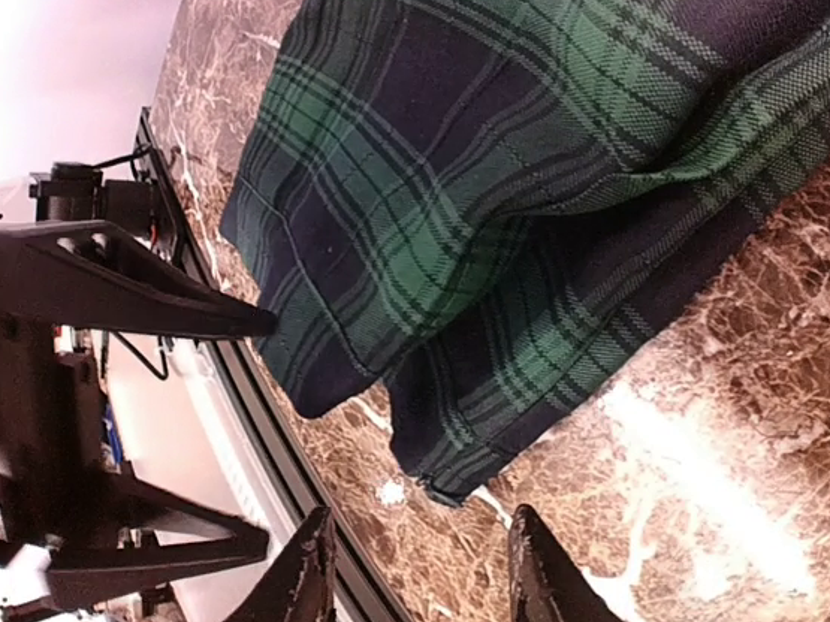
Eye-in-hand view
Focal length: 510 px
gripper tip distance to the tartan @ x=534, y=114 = 110 millimetres
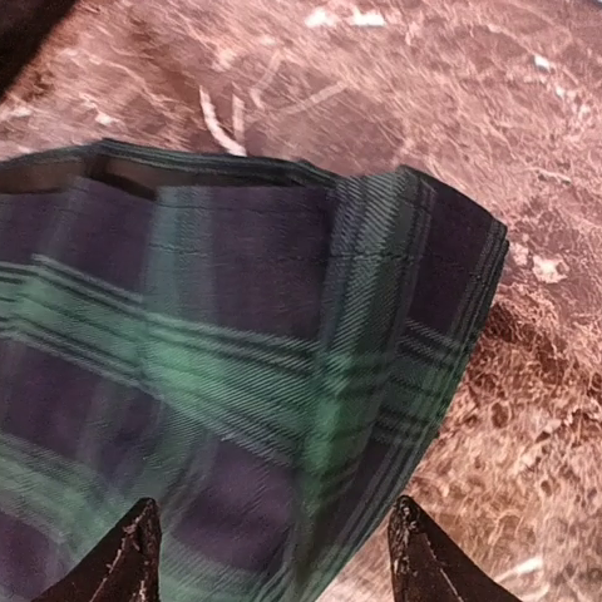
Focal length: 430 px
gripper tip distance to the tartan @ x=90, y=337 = 114 millimetres
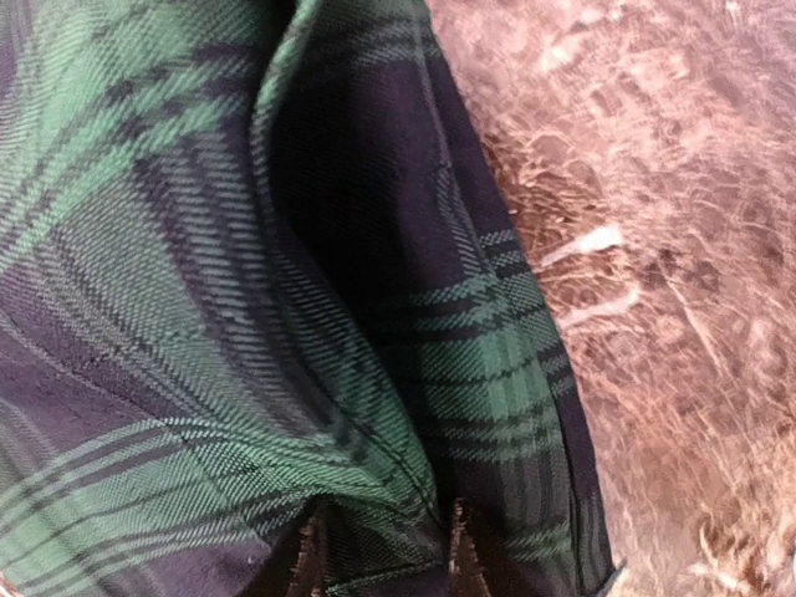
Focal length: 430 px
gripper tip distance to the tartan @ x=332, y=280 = 57 millimetres
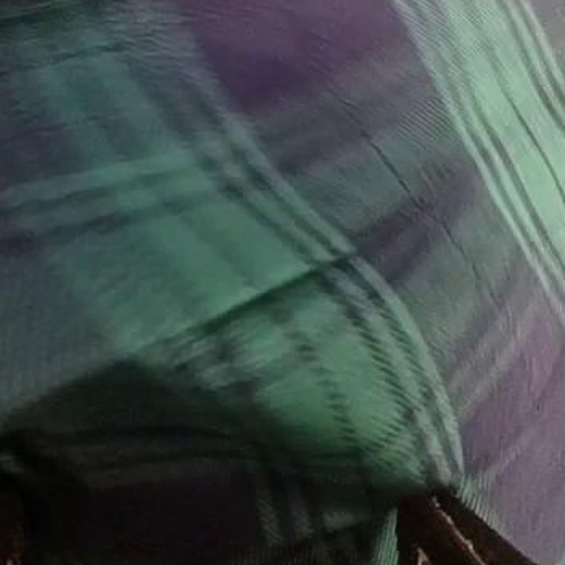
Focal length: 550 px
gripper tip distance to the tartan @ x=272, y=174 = 65 millimetres
